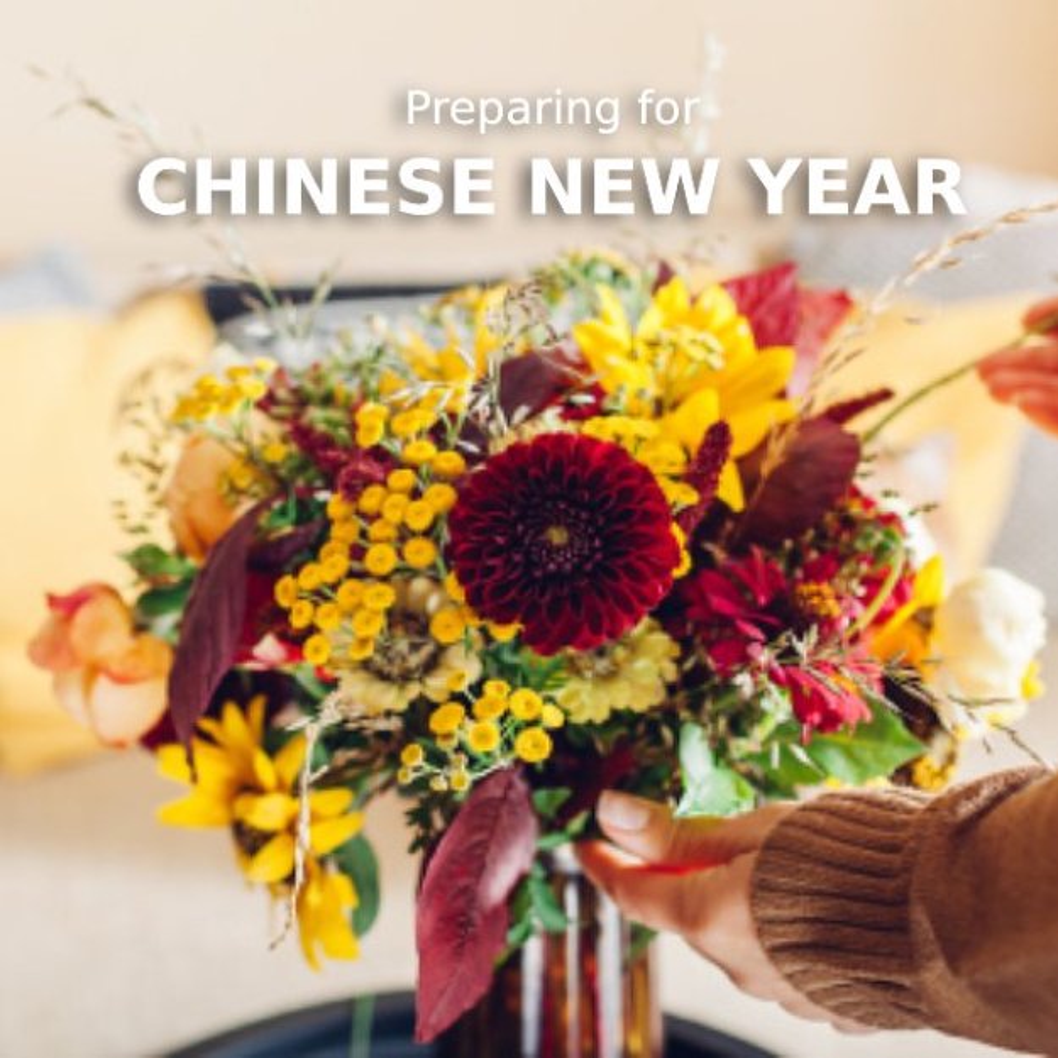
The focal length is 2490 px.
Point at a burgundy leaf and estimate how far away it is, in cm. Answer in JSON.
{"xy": [469, 898], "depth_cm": 90.7}
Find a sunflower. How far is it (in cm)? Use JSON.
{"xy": [270, 818], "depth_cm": 95.4}
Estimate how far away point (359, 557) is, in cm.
89.4
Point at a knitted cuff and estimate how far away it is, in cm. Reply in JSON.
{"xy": [843, 904], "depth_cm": 88.6}
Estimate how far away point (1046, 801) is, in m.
0.829
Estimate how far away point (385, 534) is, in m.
0.872
